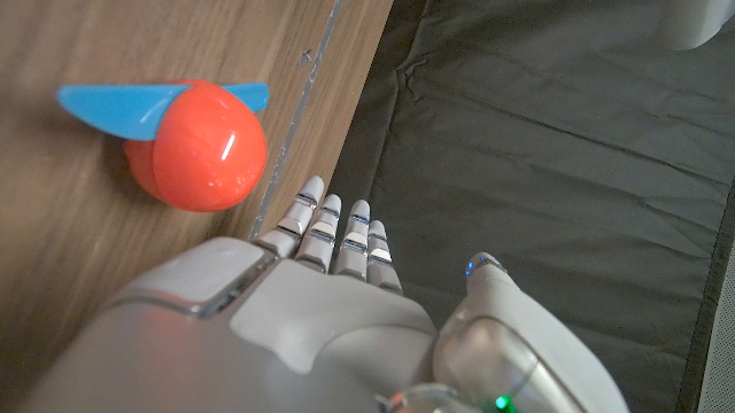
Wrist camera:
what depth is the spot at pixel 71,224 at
3.9in.

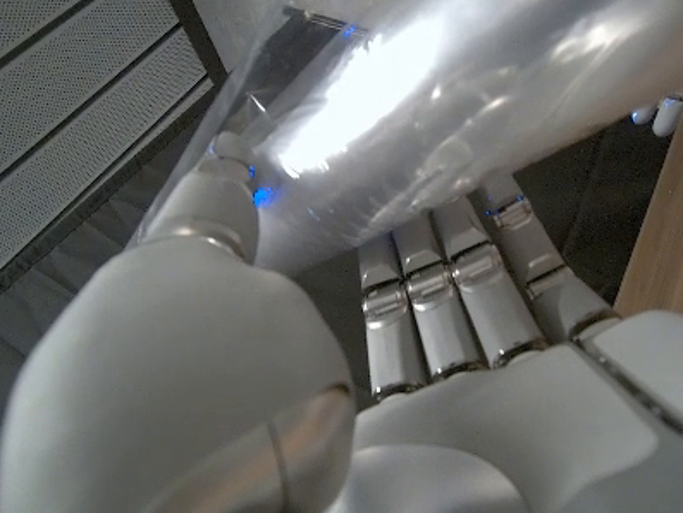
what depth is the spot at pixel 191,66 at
62.9in.

